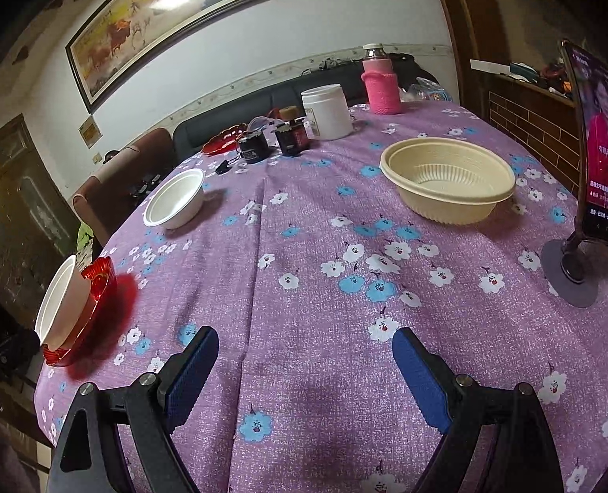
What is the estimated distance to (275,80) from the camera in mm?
1402

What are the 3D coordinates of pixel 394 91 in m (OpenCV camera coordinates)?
(0.207, -0.364, 0.452)

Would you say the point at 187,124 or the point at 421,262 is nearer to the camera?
the point at 421,262

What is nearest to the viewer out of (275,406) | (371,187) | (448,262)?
(275,406)

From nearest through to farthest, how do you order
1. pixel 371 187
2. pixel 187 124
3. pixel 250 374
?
1. pixel 250 374
2. pixel 371 187
3. pixel 187 124

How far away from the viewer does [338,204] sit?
278 millimetres

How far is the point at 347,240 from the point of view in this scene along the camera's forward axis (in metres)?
0.230

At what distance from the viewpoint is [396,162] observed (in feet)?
0.807

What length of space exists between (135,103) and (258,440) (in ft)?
7.762

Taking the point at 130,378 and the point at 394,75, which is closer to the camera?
the point at 130,378

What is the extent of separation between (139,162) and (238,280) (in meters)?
1.643

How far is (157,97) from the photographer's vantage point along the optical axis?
142.9 centimetres

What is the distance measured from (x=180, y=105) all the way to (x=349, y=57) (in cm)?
130.5

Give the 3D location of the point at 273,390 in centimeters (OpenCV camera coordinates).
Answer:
(-2.1, 9.8, 14.3)

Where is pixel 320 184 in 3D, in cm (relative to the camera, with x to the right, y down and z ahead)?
(2.2, -8.4, 32.1)

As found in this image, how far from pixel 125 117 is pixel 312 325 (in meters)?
2.424

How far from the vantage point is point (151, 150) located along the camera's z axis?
143.0 centimetres

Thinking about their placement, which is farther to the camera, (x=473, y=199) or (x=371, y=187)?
(x=371, y=187)

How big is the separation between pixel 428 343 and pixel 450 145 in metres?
0.236

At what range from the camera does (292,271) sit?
223 mm

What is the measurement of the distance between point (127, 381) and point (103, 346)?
3.60 inches

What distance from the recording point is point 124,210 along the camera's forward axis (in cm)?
120.3

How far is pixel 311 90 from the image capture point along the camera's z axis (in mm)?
431
